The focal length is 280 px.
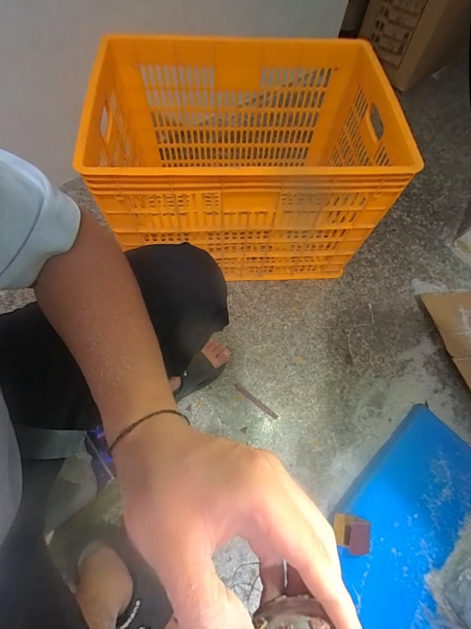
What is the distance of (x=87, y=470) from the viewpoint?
45.8 centimetres

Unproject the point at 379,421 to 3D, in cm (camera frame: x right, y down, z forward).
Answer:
(38.5, 28.5, 75.4)

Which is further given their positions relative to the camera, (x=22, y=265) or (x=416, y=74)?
(x=416, y=74)

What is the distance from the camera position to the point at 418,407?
0.74 metres

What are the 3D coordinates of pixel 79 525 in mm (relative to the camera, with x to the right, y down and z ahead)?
(-335, 452, 605)

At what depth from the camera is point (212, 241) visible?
2.341 feet

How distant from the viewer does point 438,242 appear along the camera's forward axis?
98.6cm

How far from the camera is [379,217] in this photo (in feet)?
2.17

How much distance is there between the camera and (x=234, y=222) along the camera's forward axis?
2.203ft

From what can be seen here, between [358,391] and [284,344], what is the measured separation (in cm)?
23.8

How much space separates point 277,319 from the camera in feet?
2.81

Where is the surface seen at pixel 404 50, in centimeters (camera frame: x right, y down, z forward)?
(72.5, -112.8, 120.6)

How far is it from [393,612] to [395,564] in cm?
7.9

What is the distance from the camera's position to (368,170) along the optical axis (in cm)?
54.2

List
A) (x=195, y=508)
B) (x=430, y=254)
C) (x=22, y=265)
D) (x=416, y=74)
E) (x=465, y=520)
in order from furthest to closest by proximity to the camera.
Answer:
(x=416, y=74)
(x=430, y=254)
(x=465, y=520)
(x=22, y=265)
(x=195, y=508)

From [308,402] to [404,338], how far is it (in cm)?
35.8

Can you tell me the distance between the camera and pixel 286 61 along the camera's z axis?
74.7 cm

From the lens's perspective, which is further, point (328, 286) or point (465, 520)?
point (328, 286)

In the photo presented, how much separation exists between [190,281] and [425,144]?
54.41 inches

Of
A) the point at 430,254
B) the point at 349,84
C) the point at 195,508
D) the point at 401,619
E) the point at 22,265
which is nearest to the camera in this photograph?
the point at 195,508

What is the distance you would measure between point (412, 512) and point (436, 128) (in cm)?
148.4

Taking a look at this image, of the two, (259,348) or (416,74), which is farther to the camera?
(416,74)

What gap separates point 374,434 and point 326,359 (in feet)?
0.73
